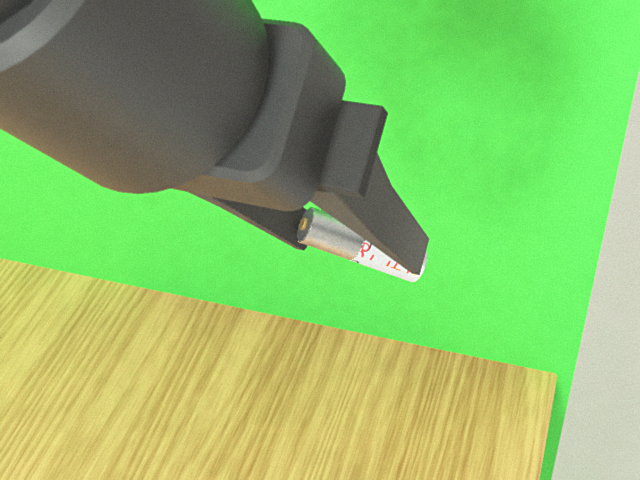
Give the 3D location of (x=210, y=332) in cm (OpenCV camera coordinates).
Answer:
(-7.5, 6.4, 71.3)

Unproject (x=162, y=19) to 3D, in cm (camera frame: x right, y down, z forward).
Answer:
(-3.1, -4.3, 20.1)

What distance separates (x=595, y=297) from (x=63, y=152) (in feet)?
5.028

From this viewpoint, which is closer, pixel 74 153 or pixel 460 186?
pixel 74 153

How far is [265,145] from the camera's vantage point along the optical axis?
0.242 m

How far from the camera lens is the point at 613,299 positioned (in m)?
1.662

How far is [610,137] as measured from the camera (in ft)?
1.821

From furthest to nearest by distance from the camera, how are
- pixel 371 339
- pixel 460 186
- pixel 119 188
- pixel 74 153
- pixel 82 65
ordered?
pixel 371 339 > pixel 460 186 > pixel 119 188 > pixel 74 153 > pixel 82 65

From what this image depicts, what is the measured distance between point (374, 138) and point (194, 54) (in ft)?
0.216

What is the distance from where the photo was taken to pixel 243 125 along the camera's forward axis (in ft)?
0.786

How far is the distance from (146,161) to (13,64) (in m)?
0.050

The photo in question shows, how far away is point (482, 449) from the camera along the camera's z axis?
2.080ft

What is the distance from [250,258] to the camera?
69.6cm

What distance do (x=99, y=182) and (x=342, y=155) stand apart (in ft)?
0.203

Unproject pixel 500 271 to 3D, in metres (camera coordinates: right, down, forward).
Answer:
(0.111, 0.019, 0.638)

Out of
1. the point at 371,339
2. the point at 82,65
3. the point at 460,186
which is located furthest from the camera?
the point at 371,339

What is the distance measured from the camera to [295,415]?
2.154ft

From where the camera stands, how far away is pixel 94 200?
70.5cm

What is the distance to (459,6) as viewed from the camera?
53.2 centimetres

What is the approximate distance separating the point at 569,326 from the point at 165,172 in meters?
0.462

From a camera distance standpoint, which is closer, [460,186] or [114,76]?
[114,76]

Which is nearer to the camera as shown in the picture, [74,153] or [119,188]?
[74,153]
